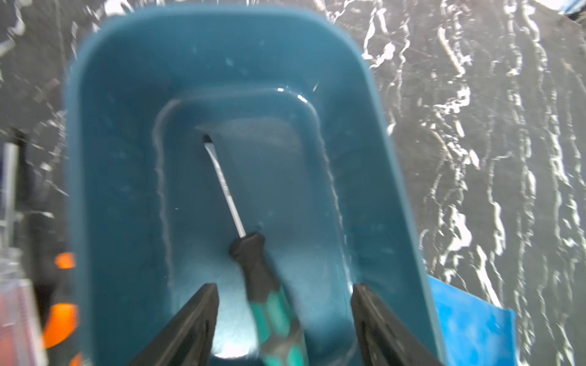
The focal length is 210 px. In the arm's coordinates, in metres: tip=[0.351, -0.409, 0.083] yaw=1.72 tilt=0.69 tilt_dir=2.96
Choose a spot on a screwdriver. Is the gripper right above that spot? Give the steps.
Screwdriver: at (256, 263)
Spot straight below the gripper: (267, 268)
Gap right in the picture ≈ -0.007 m
Gap up in the picture ≈ 0.004 m
Picture right, in the arm's axes = (cos(yaw), sin(yaw)) = (cos(1.72), sin(1.72)) = (-0.149, 0.989)
Picture up, in the arm's axes = (-sin(yaw), cos(yaw)) = (-0.989, -0.149)
Move = gap right × picture right + gap up × picture up = -0.007 × (-0.149, 0.989) + 0.004 × (-0.989, -0.149) = (-0.003, -0.008) m
Goal = tip + move = (0.351, -0.409) + (-0.003, -0.008) = (0.348, -0.417) m
Length of the move = √((-0.003)² + (-0.008)²) = 0.009 m
Lined up (within 0.02 m)? 0.009 < 0.02, so yes
